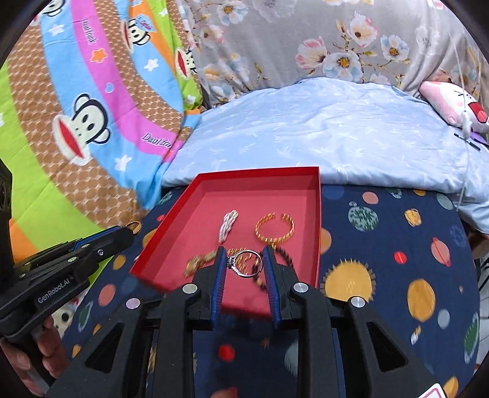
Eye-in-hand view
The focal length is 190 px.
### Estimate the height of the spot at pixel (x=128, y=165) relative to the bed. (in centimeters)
9.8

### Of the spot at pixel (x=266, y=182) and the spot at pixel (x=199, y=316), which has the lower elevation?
spot at pixel (x=266, y=182)

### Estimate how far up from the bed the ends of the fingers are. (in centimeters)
10.9

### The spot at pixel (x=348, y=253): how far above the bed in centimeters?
0.0

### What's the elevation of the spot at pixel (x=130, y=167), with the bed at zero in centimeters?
9.3

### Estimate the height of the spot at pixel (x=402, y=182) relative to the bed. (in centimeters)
1.7

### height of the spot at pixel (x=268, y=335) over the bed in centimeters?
0.0

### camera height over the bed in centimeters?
21.7

